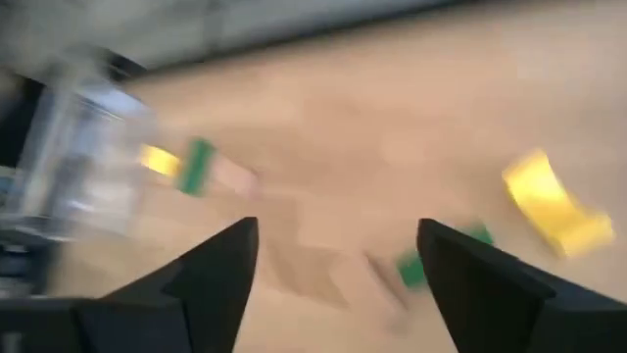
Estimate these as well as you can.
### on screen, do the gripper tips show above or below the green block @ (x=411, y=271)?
above

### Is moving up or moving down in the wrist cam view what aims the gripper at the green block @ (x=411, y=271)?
down

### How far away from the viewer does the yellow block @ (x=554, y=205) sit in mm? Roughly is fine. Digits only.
202

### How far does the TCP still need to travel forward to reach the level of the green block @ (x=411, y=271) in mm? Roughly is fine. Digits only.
115

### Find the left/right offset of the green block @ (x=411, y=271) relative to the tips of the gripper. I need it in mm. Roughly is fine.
right 70

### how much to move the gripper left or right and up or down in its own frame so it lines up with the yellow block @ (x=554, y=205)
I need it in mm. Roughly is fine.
right 146; down 35

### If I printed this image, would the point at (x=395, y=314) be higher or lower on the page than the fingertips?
lower

